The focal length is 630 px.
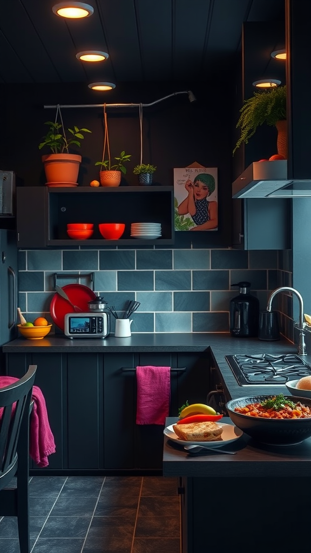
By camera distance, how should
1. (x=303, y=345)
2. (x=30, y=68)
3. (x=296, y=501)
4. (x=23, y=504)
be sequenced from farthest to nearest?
(x=30, y=68) > (x=303, y=345) > (x=23, y=504) > (x=296, y=501)

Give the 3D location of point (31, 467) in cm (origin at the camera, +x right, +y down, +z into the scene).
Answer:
(-77, 119, 393)

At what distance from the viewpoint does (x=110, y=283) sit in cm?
440

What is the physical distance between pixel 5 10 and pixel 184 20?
0.89 m

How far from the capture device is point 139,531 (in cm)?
315

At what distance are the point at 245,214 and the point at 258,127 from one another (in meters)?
0.63

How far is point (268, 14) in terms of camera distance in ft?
10.5

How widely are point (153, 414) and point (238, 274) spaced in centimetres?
118

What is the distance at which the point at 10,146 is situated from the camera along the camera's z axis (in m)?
4.39

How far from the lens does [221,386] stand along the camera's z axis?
116 inches

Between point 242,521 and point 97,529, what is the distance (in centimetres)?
158

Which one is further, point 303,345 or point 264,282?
point 264,282

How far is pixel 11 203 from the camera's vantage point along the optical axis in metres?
4.14

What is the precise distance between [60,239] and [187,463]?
2876 mm

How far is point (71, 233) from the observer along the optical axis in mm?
4176

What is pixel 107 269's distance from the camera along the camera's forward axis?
4.40 meters

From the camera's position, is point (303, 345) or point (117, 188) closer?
point (303, 345)

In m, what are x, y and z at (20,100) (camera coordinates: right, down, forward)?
(-0.93, -1.22, 4.36)

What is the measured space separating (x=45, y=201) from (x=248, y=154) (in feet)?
4.67

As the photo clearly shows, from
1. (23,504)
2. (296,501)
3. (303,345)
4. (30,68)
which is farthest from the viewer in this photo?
(30,68)

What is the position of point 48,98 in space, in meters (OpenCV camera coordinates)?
(-0.74, -1.23, 4.37)

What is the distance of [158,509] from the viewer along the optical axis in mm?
3387

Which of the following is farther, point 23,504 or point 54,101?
point 54,101
